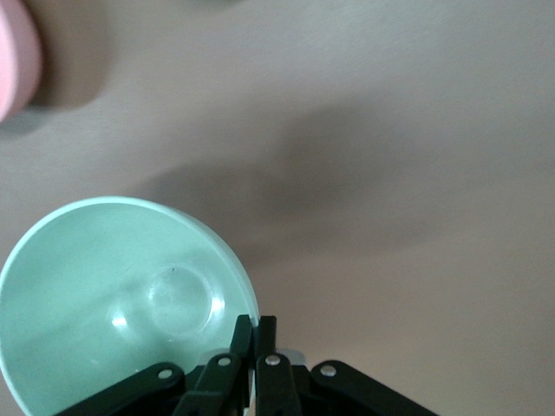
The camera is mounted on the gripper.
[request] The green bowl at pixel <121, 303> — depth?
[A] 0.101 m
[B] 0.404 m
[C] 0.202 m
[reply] [C] 0.202 m
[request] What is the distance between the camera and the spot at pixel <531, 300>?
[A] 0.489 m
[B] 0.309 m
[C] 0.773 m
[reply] [B] 0.309 m
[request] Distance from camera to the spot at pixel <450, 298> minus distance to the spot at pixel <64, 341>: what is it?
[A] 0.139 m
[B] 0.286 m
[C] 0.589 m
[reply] [A] 0.139 m
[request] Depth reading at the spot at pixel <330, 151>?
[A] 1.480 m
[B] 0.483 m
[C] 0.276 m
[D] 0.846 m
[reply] [C] 0.276 m
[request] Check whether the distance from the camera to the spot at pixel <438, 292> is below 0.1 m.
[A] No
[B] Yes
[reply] [A] No
